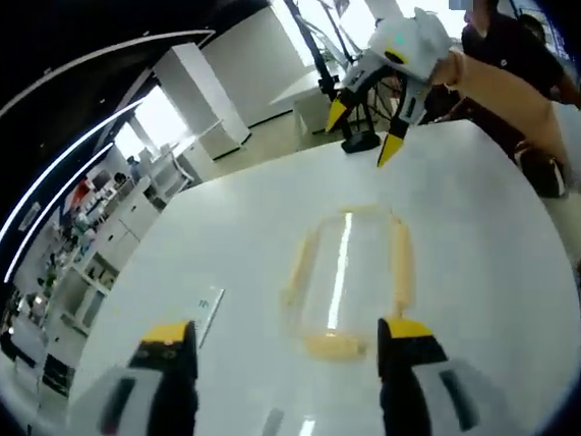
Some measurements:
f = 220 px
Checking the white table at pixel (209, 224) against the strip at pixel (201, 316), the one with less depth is the strip.
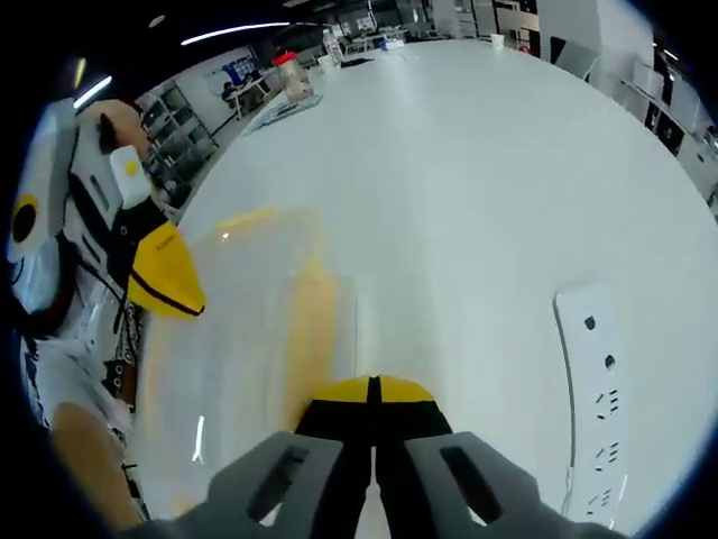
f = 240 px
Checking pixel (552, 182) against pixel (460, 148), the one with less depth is pixel (552, 182).
